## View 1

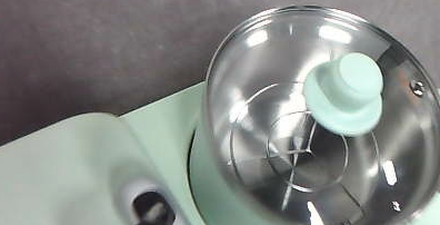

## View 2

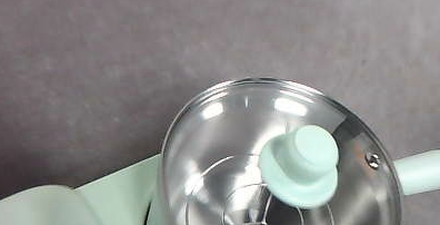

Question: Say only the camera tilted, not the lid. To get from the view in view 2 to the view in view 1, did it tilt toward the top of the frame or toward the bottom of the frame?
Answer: toward the bottom of the frame

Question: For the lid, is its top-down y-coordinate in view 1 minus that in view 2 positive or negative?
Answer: negative

